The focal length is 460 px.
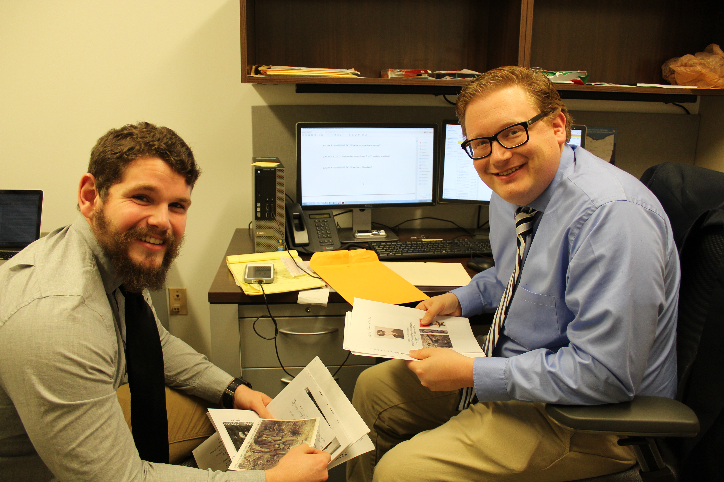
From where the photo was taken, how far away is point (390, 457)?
0.99m

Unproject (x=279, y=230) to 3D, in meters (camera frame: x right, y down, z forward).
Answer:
(-0.28, -0.04, 1.55)

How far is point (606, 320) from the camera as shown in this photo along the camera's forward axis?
2.66ft

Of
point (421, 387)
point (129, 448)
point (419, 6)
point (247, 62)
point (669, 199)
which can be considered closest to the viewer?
point (129, 448)

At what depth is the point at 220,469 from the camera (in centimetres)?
104

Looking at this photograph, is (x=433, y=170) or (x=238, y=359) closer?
(x=238, y=359)

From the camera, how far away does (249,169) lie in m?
1.88

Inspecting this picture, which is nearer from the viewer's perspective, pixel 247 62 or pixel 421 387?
pixel 421 387

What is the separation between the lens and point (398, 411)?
120 cm

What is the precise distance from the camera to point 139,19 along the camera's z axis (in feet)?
5.65

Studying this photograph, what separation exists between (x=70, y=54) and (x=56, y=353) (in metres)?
1.49

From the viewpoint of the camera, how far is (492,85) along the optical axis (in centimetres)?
100

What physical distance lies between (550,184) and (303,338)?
0.77 meters

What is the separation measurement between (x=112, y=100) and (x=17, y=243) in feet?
2.09

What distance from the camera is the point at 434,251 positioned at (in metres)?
1.58

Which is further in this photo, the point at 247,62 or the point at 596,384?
the point at 247,62

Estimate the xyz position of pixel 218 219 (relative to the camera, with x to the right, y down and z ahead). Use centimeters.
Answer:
(-60, -9, 193)

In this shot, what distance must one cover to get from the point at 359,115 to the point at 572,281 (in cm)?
119

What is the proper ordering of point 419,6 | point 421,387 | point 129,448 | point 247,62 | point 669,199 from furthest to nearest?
point 419,6, point 247,62, point 421,387, point 669,199, point 129,448

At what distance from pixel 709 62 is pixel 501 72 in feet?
4.03

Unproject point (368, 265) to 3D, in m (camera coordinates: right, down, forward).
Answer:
(0.02, 0.08, 1.46)

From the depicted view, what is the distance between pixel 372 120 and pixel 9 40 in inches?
54.0

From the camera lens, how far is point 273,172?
1508 mm
